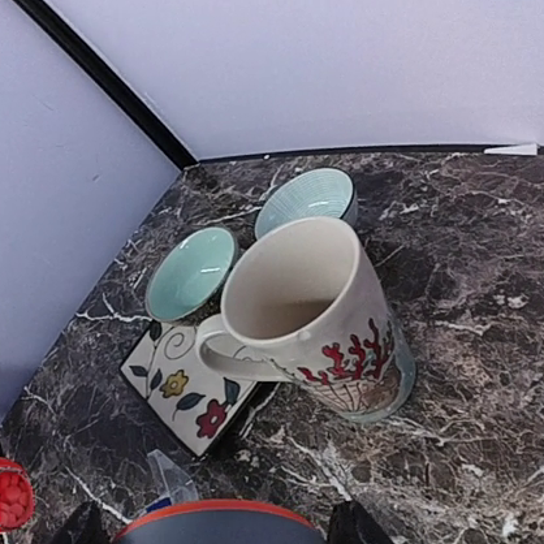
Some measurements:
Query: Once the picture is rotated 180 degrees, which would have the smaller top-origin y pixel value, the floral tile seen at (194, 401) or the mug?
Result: the floral tile
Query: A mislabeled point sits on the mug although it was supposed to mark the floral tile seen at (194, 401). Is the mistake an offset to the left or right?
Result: right
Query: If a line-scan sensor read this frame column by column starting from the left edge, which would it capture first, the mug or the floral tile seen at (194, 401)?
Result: the floral tile
